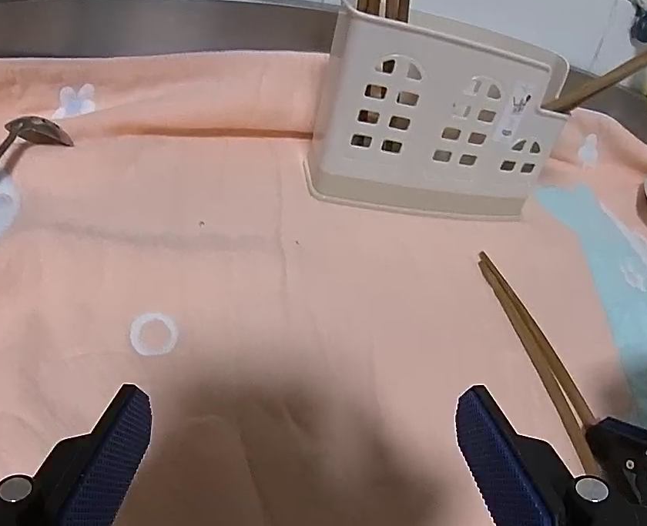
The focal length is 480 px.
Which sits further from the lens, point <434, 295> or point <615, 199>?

Point <615, 199>

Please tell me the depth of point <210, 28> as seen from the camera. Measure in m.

Approx. 0.359 metres

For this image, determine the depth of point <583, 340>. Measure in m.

Approx. 0.300 metres

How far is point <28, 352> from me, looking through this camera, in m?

Approx. 0.204 metres

